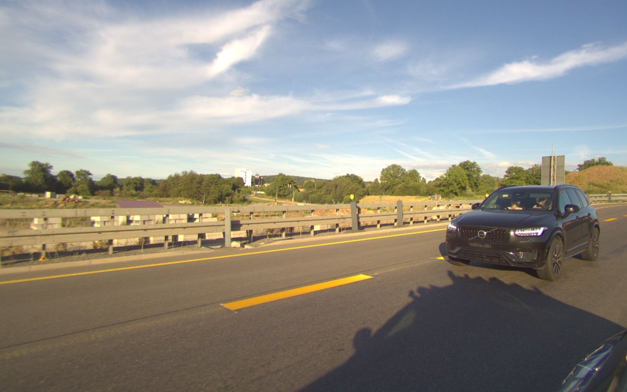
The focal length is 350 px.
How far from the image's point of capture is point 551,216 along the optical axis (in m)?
6.45

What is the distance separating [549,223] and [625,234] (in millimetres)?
9907

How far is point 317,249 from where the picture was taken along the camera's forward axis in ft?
31.2

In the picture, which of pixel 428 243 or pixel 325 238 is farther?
pixel 325 238

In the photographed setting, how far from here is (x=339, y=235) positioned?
493 inches

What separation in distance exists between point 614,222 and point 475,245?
16.8 metres

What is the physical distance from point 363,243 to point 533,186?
190 inches

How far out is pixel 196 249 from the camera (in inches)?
375

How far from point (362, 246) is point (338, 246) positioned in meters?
0.68

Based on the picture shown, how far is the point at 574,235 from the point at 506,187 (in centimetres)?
178

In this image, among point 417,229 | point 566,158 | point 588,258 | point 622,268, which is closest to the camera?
point 622,268

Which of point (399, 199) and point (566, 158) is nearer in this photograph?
point (399, 199)

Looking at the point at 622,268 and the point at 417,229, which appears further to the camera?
the point at 417,229

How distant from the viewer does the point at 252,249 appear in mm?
9418

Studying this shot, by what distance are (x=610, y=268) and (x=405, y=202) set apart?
31.4 feet

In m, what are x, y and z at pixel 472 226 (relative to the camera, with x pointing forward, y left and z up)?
(6.85, -3.13, -0.57)

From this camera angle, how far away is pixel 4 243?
689cm

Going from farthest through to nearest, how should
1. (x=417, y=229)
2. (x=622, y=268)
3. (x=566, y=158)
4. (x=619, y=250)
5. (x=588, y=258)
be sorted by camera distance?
1. (x=566, y=158)
2. (x=417, y=229)
3. (x=619, y=250)
4. (x=588, y=258)
5. (x=622, y=268)

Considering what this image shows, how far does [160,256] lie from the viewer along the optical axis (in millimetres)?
8367

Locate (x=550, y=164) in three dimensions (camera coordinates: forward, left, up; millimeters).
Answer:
(35866, -24420, 3082)

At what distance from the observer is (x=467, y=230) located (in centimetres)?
698

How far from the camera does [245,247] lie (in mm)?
10471

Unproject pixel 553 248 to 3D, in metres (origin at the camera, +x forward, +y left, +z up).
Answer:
(6.41, -4.41, -0.92)
